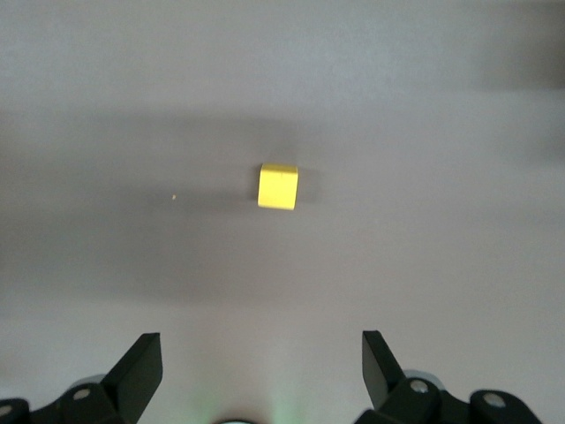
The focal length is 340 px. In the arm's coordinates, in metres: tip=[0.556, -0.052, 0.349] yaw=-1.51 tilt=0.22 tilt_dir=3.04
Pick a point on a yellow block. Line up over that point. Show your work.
Yellow block: pixel (276, 187)
Going straight down, the gripper lands at: (282, 184)
Gap right in the picture: about -0.007 m
Gap up in the picture: about -0.005 m
Picture right, in the arm's axes = (cos(yaw), sin(yaw)) = (cos(-1.51), sin(-1.51)) = (0.061, -0.998)
Picture up, in the arm's axes = (-sin(yaw), cos(yaw)) = (0.998, 0.061)
Move = gap right * picture right + gap up * picture up = -0.007 * (0.061, -0.998) + (-0.005) * (0.998, 0.061) = (-0.005, 0.007) m
New position = tip + move = (0.556, -0.052) + (-0.005, 0.007) = (0.551, -0.045) m
Distance to move = sqrt((-0.005)^2 + 0.007^2) = 0.009 m
Lined up to begin with (within 0.02 m)? 0.009 < 0.02, so yes
